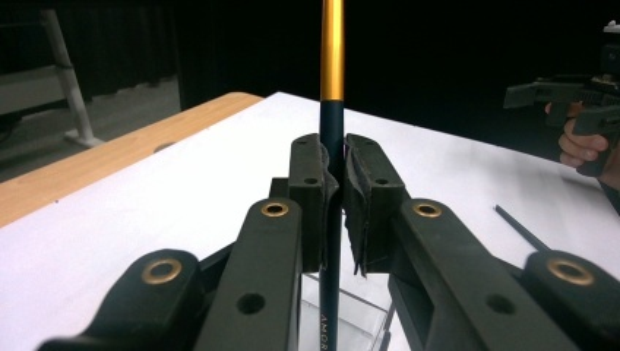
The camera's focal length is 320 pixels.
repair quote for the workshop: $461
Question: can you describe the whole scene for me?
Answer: a black gripper is holding a slim dark stick with a gold section upright over a table with a white surface and a wooden edge. a clear plastic container sits below it, and another thin dark stick lies off to the right. a hand with another dark gripper device shows at the right edge, against a mostly black background.

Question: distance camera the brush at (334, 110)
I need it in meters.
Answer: 0.097 m

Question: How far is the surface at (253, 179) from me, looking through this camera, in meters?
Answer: 0.348 m

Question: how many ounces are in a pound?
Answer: 16 ounces

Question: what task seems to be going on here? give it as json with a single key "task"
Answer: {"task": "putting a brush into a clear container"}

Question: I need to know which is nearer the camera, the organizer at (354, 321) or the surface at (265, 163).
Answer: the organizer at (354, 321)

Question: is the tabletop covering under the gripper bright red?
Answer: no, it's white

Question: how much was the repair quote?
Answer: the repair quote was $461.

